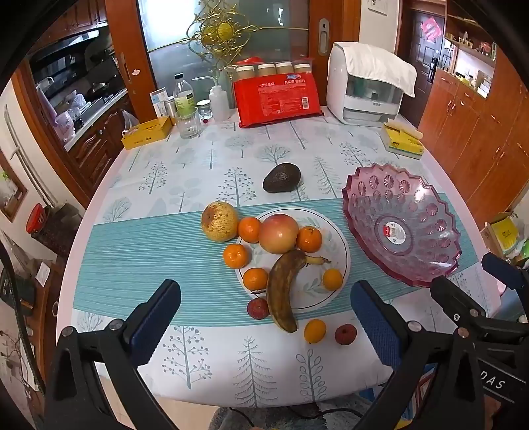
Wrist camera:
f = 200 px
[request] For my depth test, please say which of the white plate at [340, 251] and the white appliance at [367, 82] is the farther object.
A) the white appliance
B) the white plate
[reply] A) the white appliance
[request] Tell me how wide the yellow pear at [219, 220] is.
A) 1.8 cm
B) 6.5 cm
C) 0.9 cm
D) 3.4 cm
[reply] B) 6.5 cm
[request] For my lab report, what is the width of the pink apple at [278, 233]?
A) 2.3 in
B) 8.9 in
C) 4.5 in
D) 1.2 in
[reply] A) 2.3 in
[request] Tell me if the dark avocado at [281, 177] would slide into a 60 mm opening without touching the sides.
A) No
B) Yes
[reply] A) No
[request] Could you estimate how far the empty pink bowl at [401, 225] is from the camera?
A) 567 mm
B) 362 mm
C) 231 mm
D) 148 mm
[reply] B) 362 mm
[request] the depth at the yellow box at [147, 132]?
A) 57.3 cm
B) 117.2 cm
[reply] A) 57.3 cm
